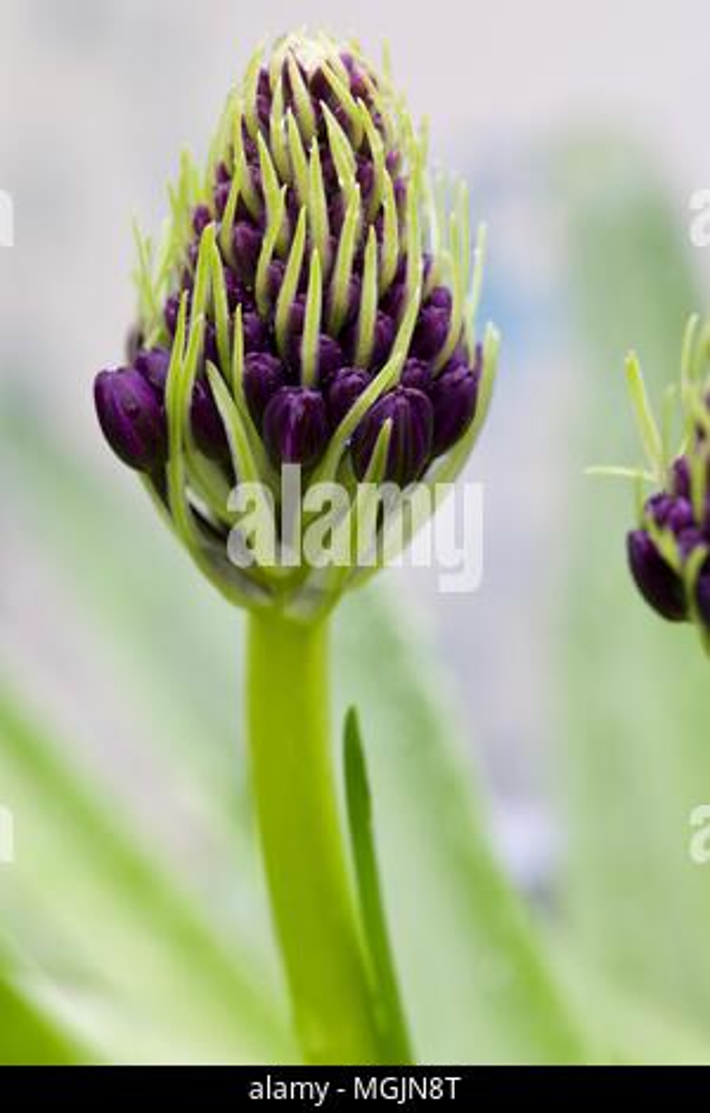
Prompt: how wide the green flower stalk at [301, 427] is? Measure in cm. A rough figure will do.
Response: 3

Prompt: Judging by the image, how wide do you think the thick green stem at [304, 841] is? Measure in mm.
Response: 6

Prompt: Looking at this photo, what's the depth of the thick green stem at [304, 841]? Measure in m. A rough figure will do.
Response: 0.21

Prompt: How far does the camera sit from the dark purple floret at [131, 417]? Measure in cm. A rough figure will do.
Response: 19

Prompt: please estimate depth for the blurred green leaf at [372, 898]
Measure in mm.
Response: 203

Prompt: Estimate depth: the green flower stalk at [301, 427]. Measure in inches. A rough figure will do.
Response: 7

